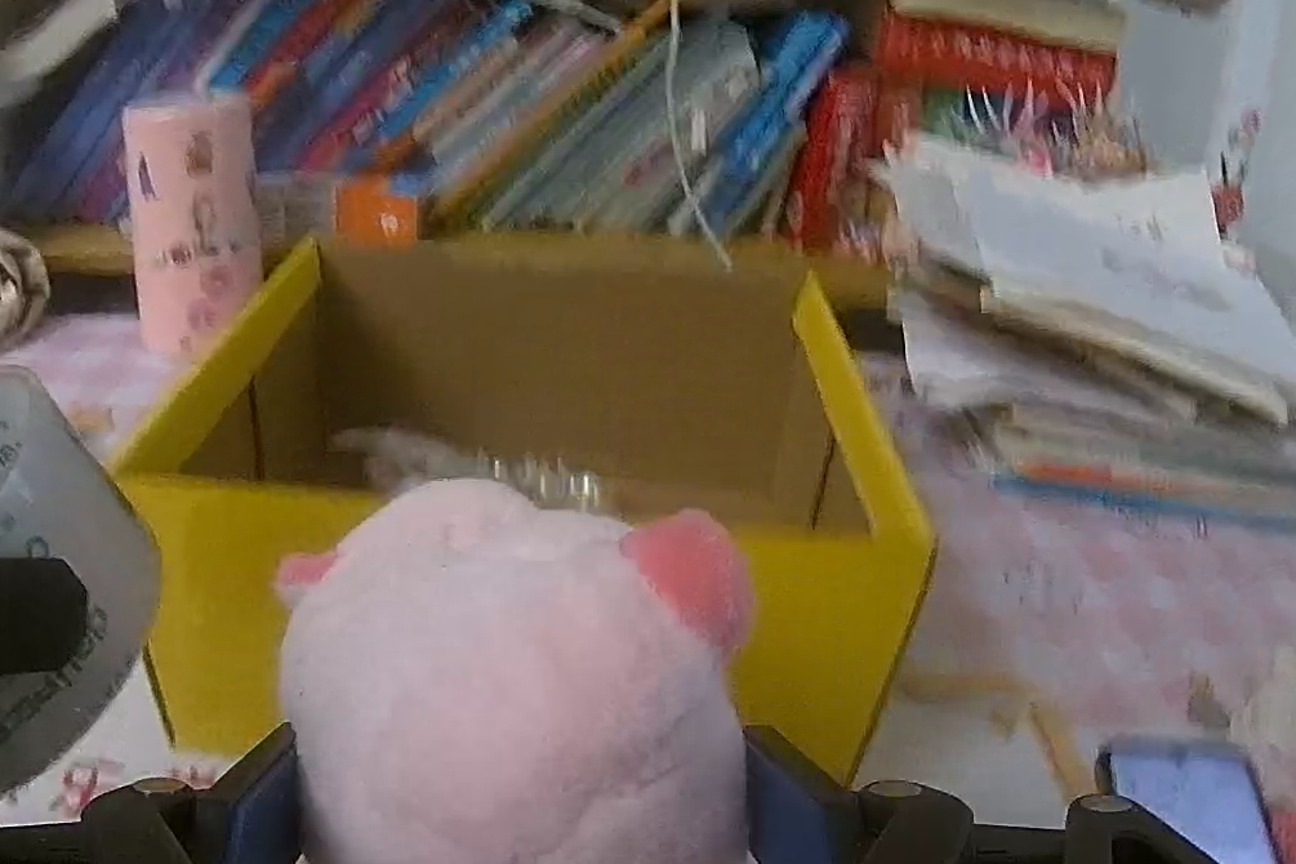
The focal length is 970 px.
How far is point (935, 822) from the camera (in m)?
0.084
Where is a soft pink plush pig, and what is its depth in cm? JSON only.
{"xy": [517, 753], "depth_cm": 10.2}
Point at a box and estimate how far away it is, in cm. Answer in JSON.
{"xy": [512, 365], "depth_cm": 46.2}
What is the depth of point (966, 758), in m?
0.340
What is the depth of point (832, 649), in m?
0.274
